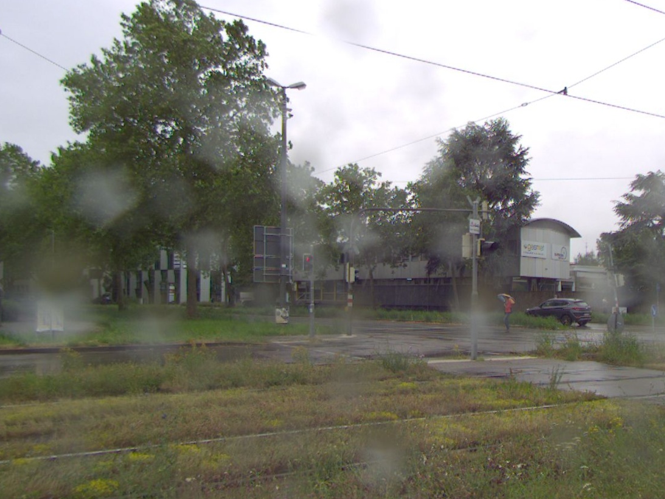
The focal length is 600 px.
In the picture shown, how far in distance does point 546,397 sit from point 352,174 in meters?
50.0

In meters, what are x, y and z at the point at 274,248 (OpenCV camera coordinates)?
(-2.72, -0.02, 29.74)

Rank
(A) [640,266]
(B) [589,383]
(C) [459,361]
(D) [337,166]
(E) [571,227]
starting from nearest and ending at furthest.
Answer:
(B) [589,383] < (C) [459,361] < (A) [640,266] < (D) [337,166] < (E) [571,227]

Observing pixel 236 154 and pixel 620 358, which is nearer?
pixel 620 358

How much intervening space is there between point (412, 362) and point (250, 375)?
340cm

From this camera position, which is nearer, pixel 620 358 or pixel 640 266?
pixel 620 358

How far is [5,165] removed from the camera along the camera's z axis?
71285 millimetres

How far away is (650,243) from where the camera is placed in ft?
153

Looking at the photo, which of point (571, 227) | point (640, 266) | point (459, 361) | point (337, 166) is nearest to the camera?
point (459, 361)

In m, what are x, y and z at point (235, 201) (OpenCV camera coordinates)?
(-4.87, -2.34, 31.93)

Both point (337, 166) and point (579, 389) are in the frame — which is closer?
point (579, 389)

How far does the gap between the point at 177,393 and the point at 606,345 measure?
10.6 metres

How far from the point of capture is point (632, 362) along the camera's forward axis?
12.7m

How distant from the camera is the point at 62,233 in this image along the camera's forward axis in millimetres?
40993

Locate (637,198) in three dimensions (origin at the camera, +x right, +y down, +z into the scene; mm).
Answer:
(38444, -6316, 72282)

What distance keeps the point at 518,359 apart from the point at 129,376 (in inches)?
319

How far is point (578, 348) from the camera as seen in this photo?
14.6 meters

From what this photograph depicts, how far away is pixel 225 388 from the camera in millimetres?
9018

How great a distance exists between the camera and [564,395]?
837cm

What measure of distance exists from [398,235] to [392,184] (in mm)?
4838

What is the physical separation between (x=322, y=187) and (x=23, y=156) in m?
35.9

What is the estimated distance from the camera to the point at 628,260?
4983cm

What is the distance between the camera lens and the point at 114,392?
8620 millimetres
